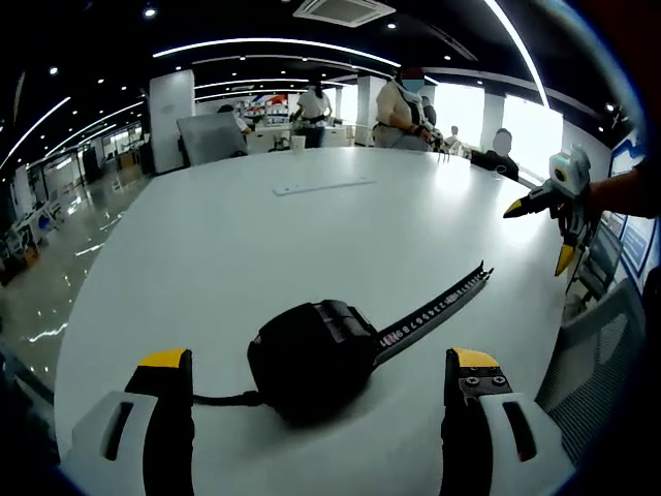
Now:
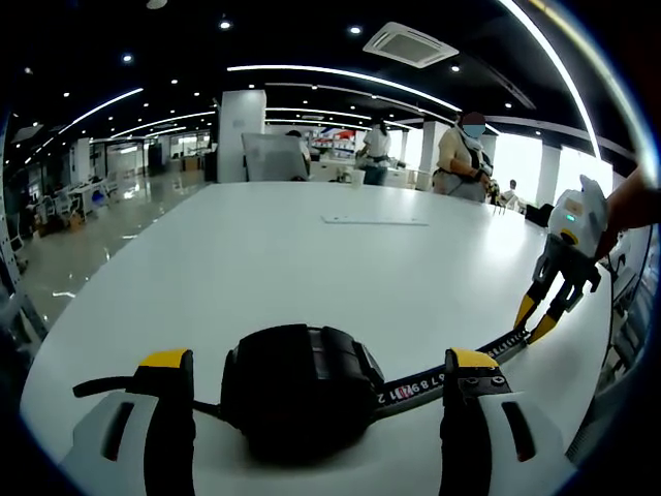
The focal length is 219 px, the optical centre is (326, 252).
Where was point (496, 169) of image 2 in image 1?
[437, 119]
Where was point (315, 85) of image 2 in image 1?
[243, 56]
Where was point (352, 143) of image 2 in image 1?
[285, 106]
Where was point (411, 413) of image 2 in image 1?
[402, 354]
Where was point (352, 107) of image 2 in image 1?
[283, 72]
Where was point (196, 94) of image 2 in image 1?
[124, 88]
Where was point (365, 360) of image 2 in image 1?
[361, 318]
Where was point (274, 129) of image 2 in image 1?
[204, 107]
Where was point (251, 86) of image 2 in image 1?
[178, 68]
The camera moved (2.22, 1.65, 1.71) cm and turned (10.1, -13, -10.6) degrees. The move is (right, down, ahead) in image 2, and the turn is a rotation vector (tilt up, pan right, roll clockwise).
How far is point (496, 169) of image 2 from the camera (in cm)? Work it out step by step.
Same point in image 1: (437, 119)
Lens distortion: too large to triangulate
Depth by eye ≈ 382.2 cm
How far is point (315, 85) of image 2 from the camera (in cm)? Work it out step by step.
Same point in image 1: (243, 56)
Lens distortion: too large to triangulate
Depth by eye ≈ 364.3 cm
